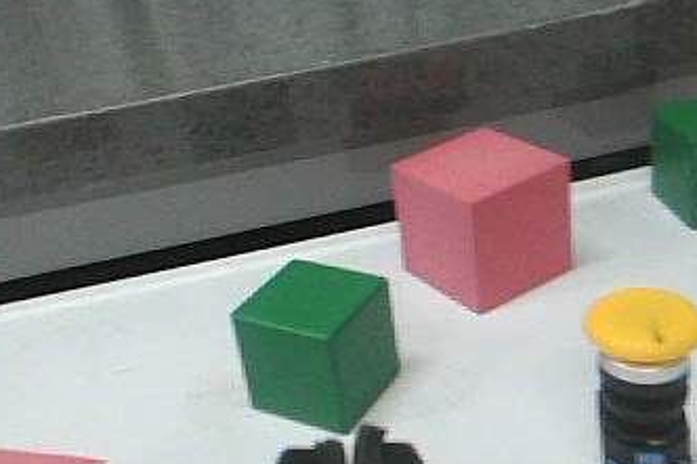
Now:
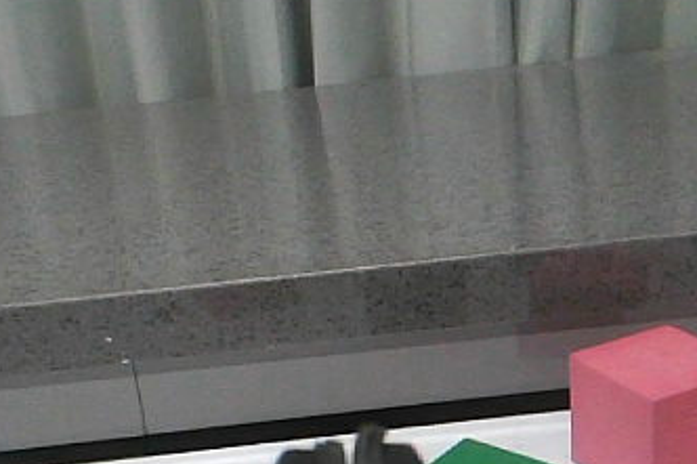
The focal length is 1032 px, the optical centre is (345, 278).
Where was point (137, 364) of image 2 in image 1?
out of view
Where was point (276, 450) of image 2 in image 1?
[107, 292]
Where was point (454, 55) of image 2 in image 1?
out of view
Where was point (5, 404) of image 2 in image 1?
out of view
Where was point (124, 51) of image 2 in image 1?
out of view
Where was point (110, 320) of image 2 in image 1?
out of view
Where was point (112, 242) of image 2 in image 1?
out of view
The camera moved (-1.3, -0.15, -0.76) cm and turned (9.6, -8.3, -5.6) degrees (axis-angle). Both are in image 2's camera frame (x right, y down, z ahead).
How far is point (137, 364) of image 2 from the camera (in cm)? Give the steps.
Match in image 1: out of view, so can't triangulate
Depth by eye ≈ 53.8 cm
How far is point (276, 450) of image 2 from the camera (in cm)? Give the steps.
Match in image 1: (107, 292)
Lens distortion: small
Without the rotation = (107, 292) rotated by (-9.6, 8.3, 5.6) degrees = (250, 449)
Parallax in x = 250 − 276 = -26 px
Pixels from centre = 250 − 345 = -95 px
Depth = (focal length × move right − pixels from centre × move ahead) ÷ parallax = (1032 × (-1.3) − (-95) × (-0.76)) ÷ (-26) = (-1341.6 − 72.2) ÷ (-26) = -1413.8 ÷ (-26) = 54.4 cm
